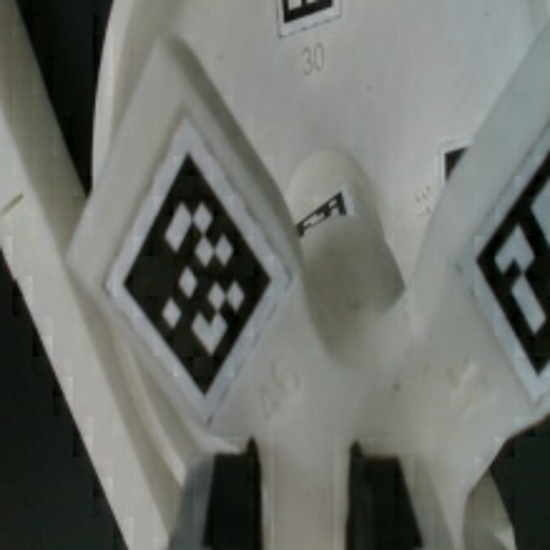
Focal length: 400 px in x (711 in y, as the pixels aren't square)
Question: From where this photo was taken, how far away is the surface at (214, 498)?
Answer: around 0.070m

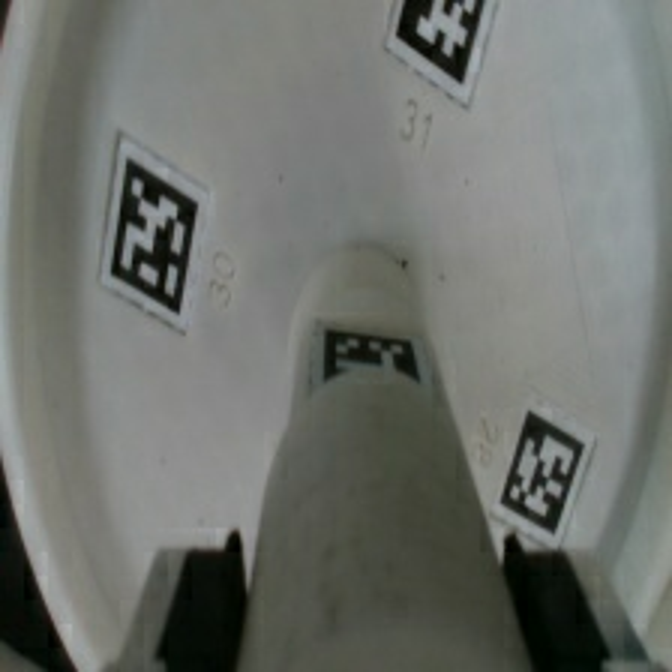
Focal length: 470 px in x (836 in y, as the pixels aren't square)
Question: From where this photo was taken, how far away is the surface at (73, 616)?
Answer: around 0.145m

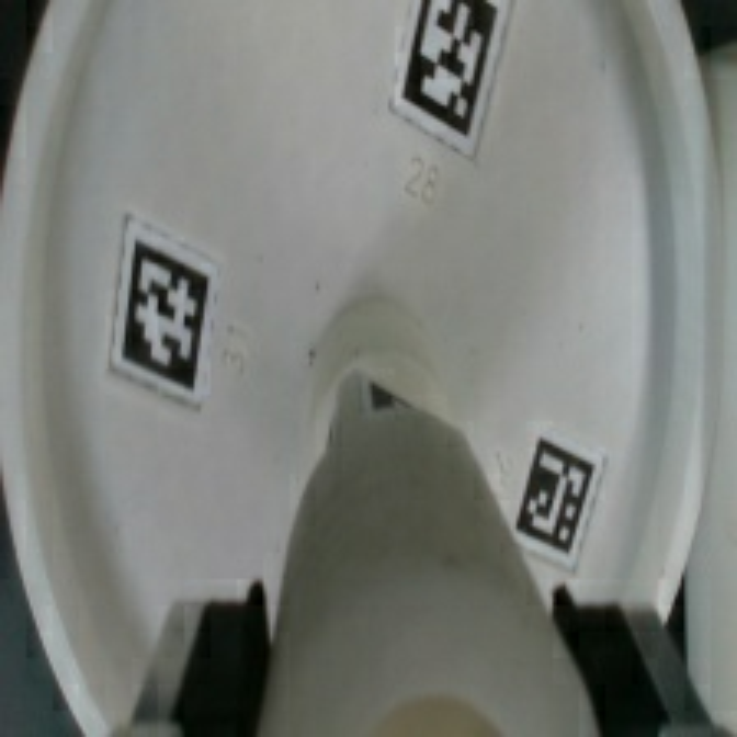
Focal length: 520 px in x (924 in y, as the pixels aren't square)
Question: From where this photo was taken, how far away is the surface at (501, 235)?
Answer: around 0.151m

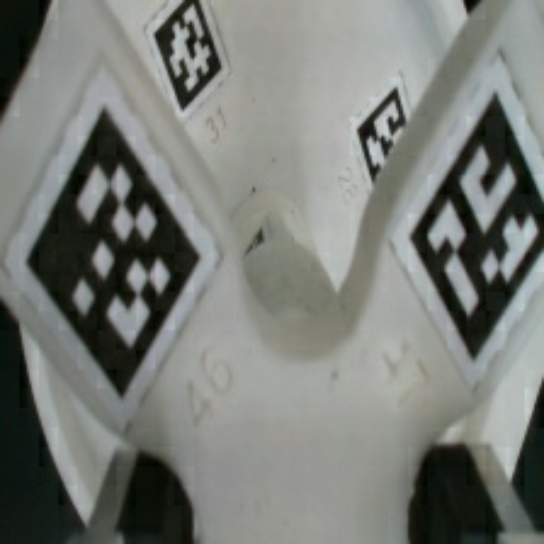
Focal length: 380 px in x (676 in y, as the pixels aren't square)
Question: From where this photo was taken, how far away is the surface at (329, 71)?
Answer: around 0.153m

